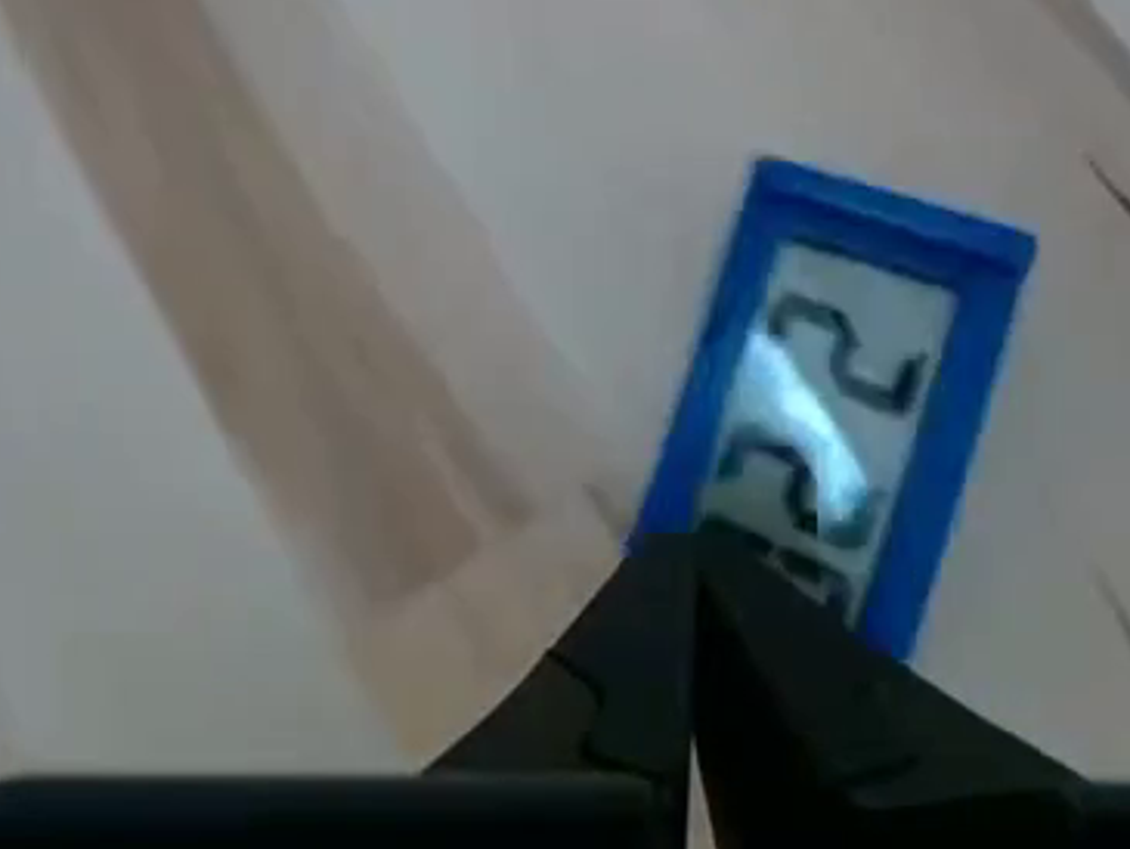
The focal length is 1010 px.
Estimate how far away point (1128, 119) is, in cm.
13.0
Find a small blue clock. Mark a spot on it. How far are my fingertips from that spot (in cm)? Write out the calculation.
Where the fingertips would meet: pixel (692, 576), depth ≈ 10.9 cm
Small blue clock: pixel (831, 407), depth ≈ 11.2 cm
Ahead = object depth - fingertip depth = 11.2 - 10.9 = 0.3 cm
Right of the fingertips ≈ 1.6 cm
Down from the fingertips ≈ -1.8 cm
Total distance = √(ahead² + right² + down²) = √(0.3² + 1.6² + (-1.8)²) = 2.4 cm
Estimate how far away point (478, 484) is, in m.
0.13
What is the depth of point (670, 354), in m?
0.13
